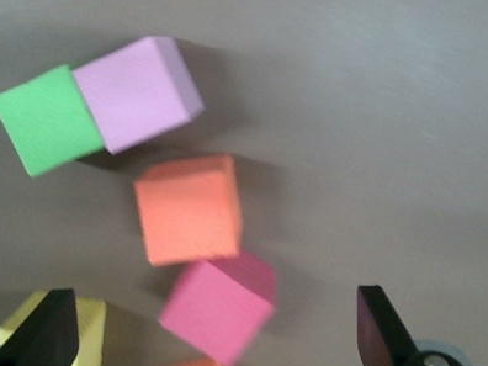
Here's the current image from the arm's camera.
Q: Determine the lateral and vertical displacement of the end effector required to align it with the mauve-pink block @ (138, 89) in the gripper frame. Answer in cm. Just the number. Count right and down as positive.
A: [-6.0, -6.2]
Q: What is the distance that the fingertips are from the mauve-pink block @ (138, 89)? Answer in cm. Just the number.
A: 17.9
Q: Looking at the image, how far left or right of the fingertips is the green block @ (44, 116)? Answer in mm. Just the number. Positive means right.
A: -125
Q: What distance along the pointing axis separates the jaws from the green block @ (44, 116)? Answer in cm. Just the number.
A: 16.4
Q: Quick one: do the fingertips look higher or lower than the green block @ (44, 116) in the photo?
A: lower
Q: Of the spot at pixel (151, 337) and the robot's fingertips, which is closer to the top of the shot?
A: the robot's fingertips
